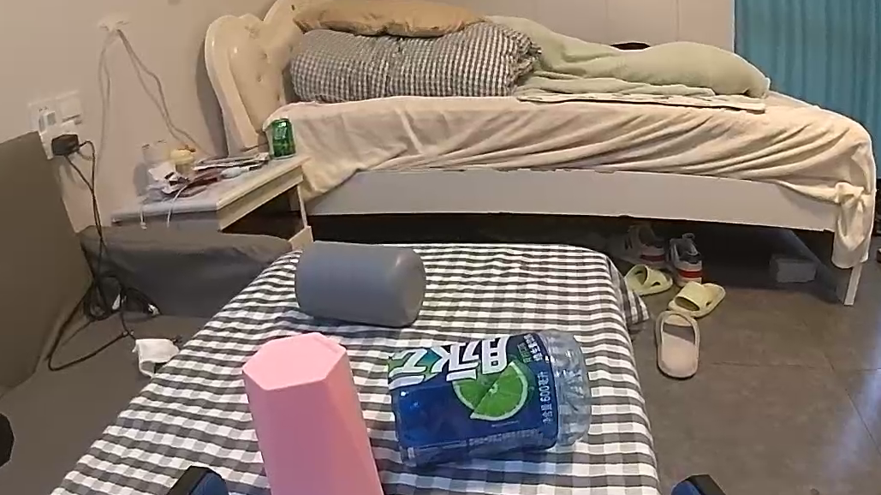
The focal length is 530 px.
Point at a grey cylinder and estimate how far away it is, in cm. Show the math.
Pixel: (360, 283)
Edge pixels: (294, 281), (426, 289)
Apparent size = √((426 - 294)² + (289 - 281)²) = 132 px
True size ≈ 11.7 cm
Distance from the camera = focal length × true size / apparent size = 530 × 11.7 / 132 = 47.0 cm
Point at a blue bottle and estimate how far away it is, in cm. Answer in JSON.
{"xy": [491, 402], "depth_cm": 28.1}
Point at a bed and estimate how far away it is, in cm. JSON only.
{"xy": [581, 140], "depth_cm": 142.0}
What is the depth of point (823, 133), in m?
1.211
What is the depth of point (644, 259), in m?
1.706
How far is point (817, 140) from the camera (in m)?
1.219
